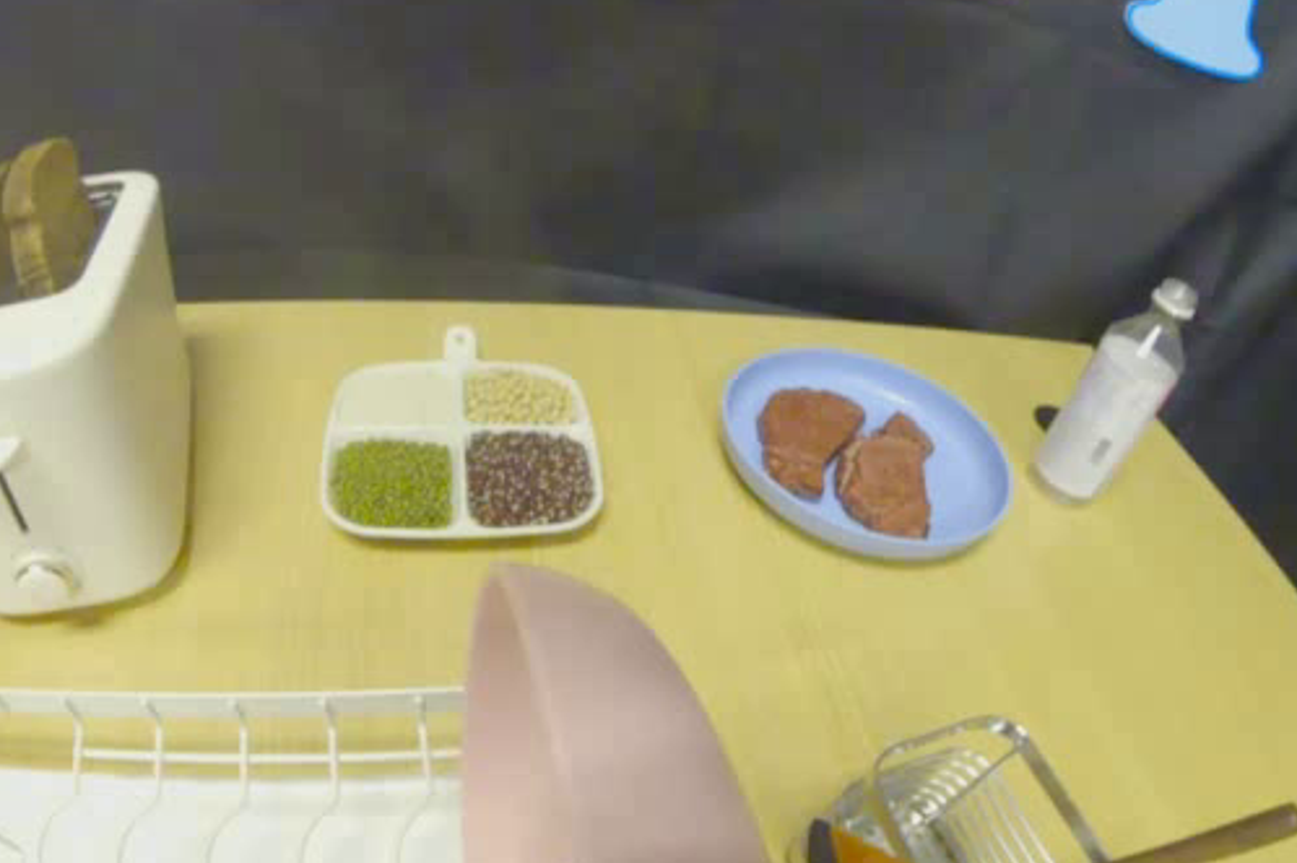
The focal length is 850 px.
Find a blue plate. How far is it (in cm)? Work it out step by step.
Location: (963, 474)
Endpoints: (729, 387), (997, 521)
Apparent size = sqrt((997 - 729)^2 + (521 - 387)^2) = 300 px
Real size: about 22.0 cm
Depth = focal length * real size / apparent size = 850 * 22.0 / 300 = 62.3 cm
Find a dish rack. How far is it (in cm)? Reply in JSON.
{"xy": [97, 830], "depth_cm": 24.8}
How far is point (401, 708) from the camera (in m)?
0.32
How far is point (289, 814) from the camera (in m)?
0.29
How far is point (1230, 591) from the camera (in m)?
0.60
